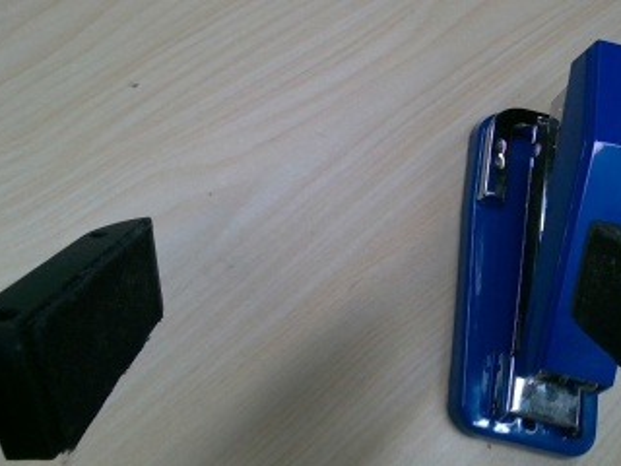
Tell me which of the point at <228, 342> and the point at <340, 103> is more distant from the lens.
The point at <340, 103>.

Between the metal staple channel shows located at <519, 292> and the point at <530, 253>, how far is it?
0.015 metres.

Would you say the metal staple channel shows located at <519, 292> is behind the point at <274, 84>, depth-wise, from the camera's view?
No.

